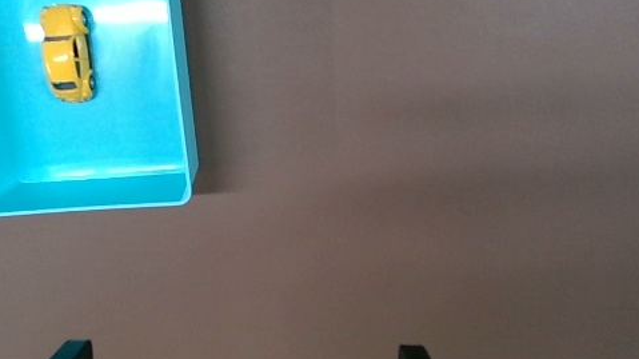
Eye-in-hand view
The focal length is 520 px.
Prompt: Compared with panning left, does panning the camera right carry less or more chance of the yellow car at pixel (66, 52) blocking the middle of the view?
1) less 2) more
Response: 1)

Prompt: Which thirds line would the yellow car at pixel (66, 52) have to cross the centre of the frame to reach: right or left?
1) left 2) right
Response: 2)

